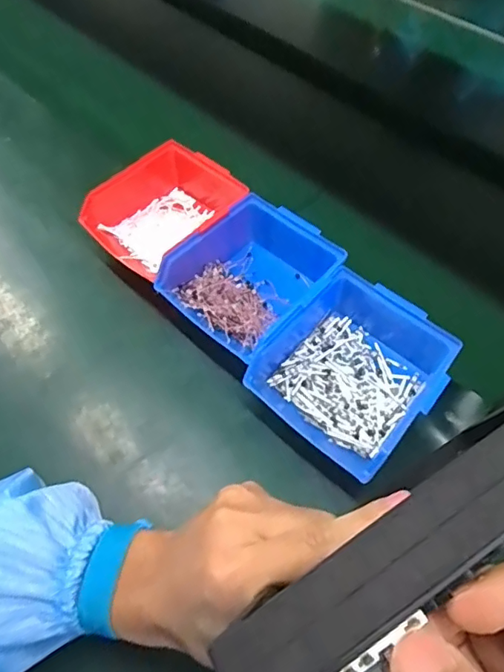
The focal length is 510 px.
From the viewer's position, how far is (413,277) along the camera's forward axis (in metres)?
0.547

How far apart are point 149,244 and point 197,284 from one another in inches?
3.86

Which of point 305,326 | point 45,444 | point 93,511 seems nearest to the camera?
point 93,511

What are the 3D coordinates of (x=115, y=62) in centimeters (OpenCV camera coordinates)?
(-21.5, -43.2, 74.6)

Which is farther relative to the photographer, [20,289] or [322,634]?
[20,289]

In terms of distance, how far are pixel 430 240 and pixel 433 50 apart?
2.207 ft

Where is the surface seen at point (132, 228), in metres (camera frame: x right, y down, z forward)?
(-0.127, -0.117, 0.527)

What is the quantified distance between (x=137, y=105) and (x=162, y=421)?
0.543m

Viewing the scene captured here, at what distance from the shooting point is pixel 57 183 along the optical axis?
589 millimetres

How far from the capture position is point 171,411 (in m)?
0.447

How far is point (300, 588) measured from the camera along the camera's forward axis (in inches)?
6.34

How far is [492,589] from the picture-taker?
15.5cm

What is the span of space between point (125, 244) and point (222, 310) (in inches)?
5.45

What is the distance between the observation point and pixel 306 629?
157mm

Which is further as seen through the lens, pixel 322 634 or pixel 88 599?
pixel 88 599

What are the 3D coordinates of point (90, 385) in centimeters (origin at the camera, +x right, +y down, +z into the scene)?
(-14.2, 4.1, 45.2)

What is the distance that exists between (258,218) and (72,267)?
7.86 inches

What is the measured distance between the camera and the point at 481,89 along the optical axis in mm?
1275

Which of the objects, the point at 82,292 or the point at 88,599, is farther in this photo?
the point at 82,292

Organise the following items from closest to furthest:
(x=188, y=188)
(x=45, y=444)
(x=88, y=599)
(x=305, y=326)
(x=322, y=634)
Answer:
(x=322, y=634), (x=88, y=599), (x=45, y=444), (x=305, y=326), (x=188, y=188)

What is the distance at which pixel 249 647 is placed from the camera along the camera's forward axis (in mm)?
160

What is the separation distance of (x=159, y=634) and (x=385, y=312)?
316 millimetres

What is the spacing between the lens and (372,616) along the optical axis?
0.504 ft
